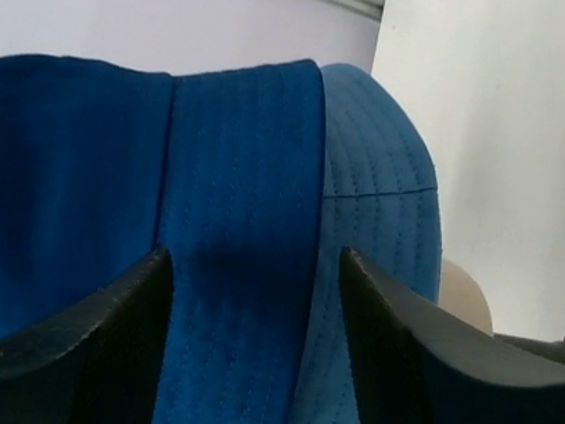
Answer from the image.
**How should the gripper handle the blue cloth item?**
Pinch a fold of the fabric gently and lift it slowly so it doesn't slip or snag.

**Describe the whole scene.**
A blue stitched fabric item fills much of the view, with two dark gripper fingers in front of it. Behind it is a pale surface, and a rounded beige object and something dark are partly visible at the right.

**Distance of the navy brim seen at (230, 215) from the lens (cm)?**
16.4

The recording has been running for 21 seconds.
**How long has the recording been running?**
It has been running for 21 seconds.

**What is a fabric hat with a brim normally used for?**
Shading the head from the sun

